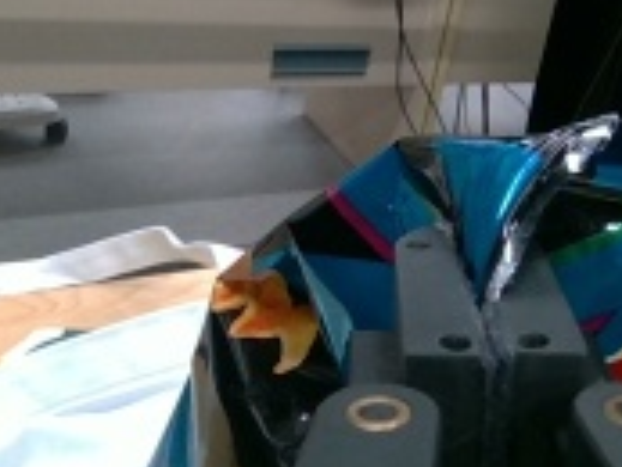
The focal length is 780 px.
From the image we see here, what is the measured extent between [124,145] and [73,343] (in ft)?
5.355

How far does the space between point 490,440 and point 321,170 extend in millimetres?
1862

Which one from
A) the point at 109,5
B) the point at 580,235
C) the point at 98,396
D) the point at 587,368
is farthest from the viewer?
the point at 109,5

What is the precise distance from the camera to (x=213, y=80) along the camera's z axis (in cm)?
148.1

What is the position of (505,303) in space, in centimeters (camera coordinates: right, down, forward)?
(2.3, 0.8, 9.1)

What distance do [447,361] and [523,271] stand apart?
2.5cm

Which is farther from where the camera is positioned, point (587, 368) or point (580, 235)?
point (580, 235)

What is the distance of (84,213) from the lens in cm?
163.9

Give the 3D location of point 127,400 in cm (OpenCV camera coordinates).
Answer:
(-8.0, 7.4, 35.3)

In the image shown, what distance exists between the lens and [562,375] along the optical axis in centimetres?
8.0

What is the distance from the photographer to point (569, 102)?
1.456 m

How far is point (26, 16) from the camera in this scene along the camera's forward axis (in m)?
1.302

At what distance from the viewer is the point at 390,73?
63.58 inches

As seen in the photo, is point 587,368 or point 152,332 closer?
point 587,368

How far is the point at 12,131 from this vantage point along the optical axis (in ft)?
6.204

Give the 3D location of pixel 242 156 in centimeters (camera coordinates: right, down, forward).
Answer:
(-16.3, -19.0, 194.7)

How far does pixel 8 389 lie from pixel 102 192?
1438 mm

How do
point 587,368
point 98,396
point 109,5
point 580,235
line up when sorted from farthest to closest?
point 109,5 → point 98,396 → point 580,235 → point 587,368

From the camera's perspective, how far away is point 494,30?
1.656 metres

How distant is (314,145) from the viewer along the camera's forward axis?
2.048 m

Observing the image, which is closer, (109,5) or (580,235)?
(580,235)

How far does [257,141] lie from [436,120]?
513 mm

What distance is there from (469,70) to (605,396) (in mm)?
1688
